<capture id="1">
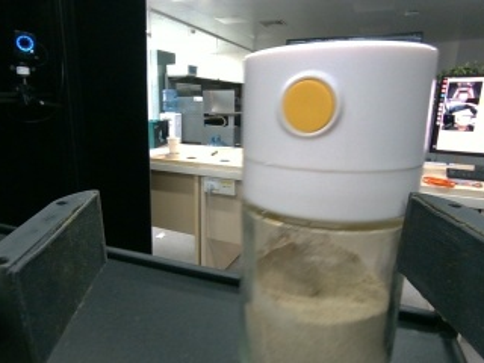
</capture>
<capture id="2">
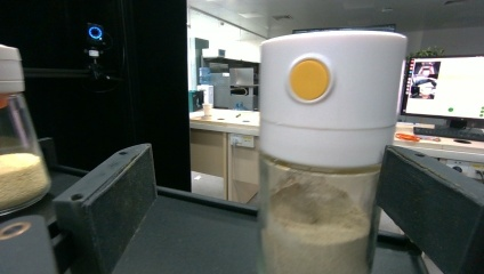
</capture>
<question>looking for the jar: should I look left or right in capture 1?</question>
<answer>right</answer>
